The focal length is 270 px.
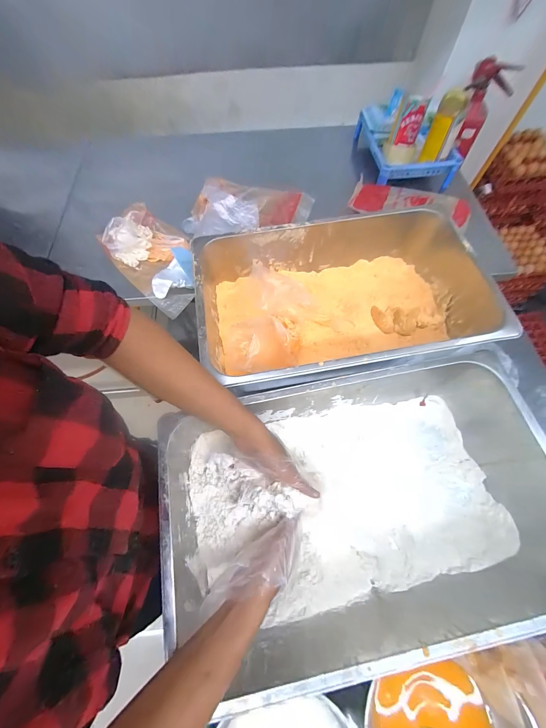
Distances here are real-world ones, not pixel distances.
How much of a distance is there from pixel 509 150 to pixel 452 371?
135.3 cm

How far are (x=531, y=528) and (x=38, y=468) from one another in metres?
0.621

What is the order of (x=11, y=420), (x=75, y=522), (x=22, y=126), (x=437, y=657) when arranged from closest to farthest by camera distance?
(x=11, y=420) → (x=75, y=522) → (x=437, y=657) → (x=22, y=126)

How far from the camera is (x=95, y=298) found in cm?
28.4

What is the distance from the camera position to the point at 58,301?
0.243 m

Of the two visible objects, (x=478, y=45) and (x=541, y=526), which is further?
(x=478, y=45)

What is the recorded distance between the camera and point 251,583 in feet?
1.038

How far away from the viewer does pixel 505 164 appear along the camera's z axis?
3.862ft

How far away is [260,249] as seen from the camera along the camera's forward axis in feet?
1.955

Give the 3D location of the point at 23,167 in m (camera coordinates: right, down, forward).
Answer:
(-1.026, -0.807, 1.126)

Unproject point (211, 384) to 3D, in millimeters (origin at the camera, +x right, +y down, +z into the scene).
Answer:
(-80, 27, 357)

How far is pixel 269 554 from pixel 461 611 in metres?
0.248

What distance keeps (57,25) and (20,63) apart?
10.40 inches

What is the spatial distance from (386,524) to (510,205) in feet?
5.310

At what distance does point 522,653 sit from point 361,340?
1.625 ft

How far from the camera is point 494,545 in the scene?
17.22 inches

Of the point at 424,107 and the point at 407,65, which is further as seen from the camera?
the point at 407,65

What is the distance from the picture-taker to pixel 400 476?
505 millimetres

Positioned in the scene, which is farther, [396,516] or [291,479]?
[396,516]

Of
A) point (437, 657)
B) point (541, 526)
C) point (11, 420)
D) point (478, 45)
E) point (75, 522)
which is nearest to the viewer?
point (11, 420)

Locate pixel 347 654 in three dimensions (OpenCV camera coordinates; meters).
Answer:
(0.083, 0.325, 0.307)

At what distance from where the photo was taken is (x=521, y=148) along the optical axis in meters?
1.184

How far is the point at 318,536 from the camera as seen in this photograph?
451 mm
